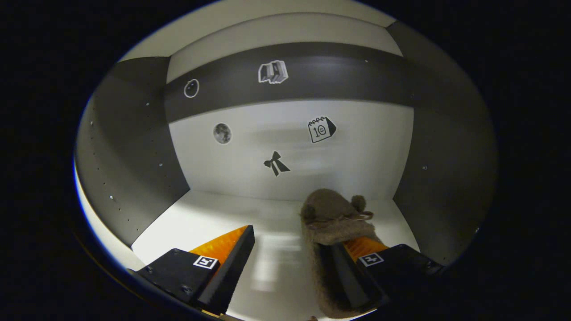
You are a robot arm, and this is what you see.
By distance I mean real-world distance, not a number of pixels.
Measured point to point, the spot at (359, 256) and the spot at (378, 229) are 15.1 cm apart.
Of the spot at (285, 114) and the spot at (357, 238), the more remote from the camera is the spot at (285, 114).
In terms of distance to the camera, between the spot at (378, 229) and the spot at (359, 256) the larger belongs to the spot at (378, 229).
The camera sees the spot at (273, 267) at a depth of 13.6 cm.
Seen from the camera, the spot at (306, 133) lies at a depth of 20.9 cm.
